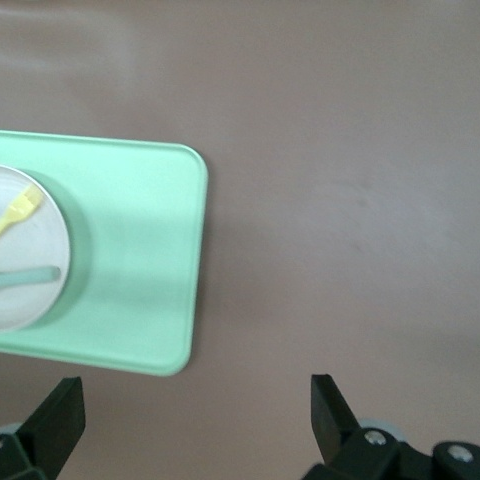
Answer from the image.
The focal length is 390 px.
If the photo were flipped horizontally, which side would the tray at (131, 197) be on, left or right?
right
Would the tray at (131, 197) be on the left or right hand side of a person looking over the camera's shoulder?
left
